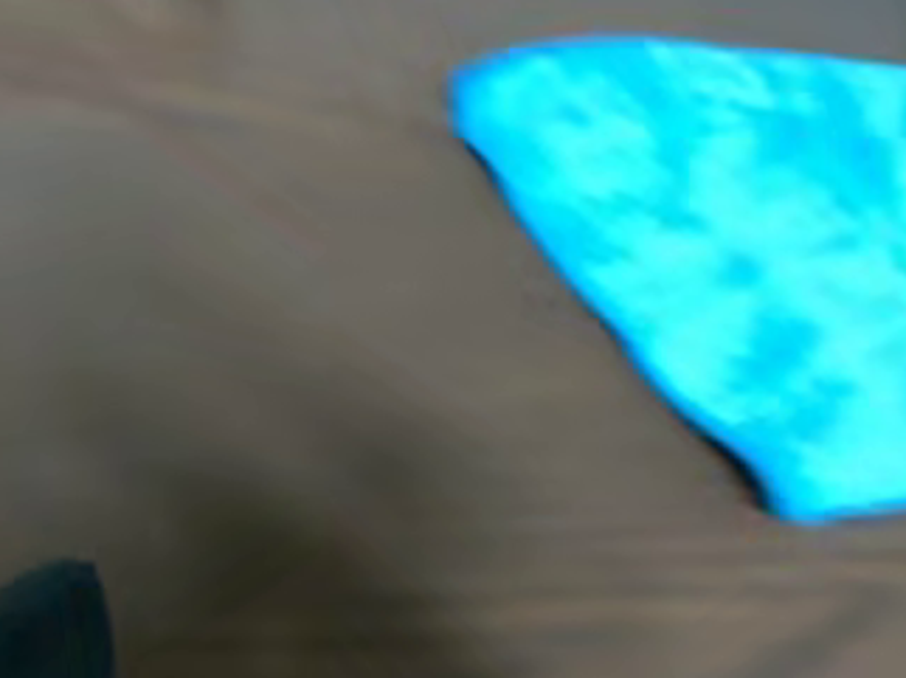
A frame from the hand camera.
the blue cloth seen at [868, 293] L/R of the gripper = right
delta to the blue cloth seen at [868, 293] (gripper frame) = right: 13.6 cm / down: 8.5 cm / forward: 24.4 cm
